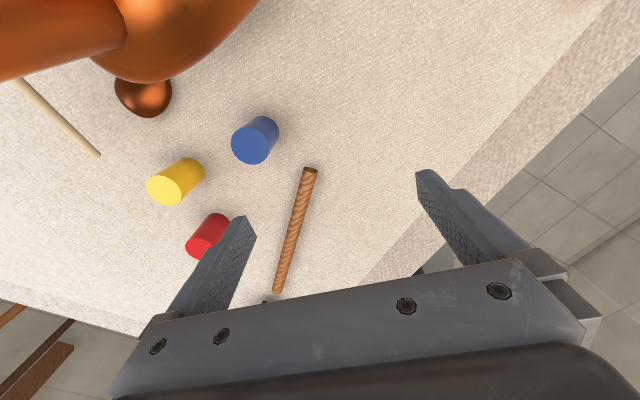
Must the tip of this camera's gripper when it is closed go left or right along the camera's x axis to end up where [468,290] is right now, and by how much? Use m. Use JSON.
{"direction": "right", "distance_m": 0.029}

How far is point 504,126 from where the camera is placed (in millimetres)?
318

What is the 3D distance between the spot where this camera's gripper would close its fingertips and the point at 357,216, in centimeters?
24.6

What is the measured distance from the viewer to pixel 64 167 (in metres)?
0.36

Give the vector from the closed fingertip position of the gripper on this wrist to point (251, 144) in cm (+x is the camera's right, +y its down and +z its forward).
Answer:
(-8.4, -6.8, 11.4)

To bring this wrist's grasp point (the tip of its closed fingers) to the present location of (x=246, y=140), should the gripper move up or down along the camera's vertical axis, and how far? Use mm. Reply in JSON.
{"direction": "up", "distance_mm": 72}

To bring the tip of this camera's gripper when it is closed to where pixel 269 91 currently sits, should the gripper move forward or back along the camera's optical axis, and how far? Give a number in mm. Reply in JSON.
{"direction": "forward", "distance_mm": 148}

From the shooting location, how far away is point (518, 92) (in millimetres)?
295

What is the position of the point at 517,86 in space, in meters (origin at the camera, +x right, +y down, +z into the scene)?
(0.244, -0.140, 0.291)

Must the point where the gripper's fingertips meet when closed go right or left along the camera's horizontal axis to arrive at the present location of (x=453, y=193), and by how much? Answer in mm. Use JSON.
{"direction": "right", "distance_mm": 56}

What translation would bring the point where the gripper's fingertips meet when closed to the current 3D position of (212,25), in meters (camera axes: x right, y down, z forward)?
(-0.089, -0.140, 0.029)

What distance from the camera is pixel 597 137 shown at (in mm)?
1076

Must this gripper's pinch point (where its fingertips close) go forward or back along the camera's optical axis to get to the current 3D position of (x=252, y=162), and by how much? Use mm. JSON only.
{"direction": "forward", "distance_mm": 125}

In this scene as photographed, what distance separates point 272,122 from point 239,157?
2.78 inches

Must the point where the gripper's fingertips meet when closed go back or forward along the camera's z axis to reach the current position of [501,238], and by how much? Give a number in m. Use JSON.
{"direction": "back", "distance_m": 0.074}

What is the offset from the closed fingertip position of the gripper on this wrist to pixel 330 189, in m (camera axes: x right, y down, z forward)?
(0.010, -0.021, 0.215)

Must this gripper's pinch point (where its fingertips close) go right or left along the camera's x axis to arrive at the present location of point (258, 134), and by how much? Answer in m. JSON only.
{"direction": "left", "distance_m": 0.074}

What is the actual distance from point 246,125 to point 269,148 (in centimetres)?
3.5

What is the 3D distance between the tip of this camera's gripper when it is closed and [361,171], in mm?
212

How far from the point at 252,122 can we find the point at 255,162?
0.05m
